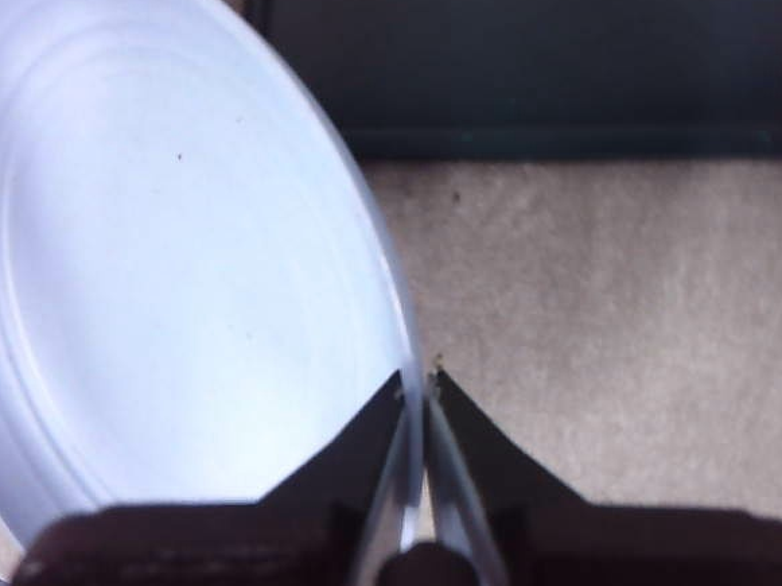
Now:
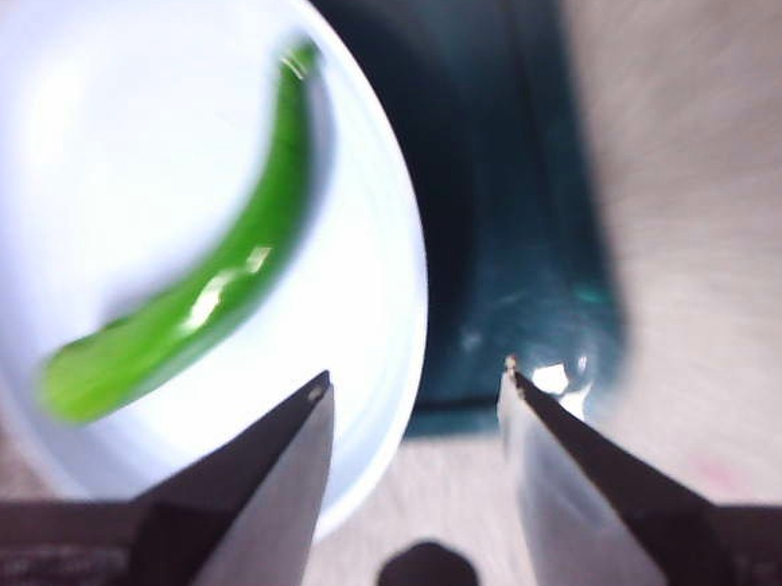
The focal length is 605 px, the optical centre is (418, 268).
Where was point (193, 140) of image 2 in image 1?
out of view
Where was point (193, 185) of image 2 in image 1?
out of view
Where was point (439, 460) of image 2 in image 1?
[646, 184]
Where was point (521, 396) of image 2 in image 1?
on the gripper
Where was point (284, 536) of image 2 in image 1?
on the gripper
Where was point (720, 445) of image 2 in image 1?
out of view
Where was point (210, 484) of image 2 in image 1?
on the gripper
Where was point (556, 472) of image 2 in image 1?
on the gripper
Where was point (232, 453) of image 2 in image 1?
on the gripper
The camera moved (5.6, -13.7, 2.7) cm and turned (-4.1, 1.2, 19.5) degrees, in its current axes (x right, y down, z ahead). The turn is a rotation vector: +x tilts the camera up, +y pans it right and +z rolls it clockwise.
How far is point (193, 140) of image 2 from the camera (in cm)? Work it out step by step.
In image 1: out of view, so can't triangulate
Depth ≈ 20.9 cm
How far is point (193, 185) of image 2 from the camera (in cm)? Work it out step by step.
In image 1: out of view, so can't triangulate
Depth ≈ 21.4 cm
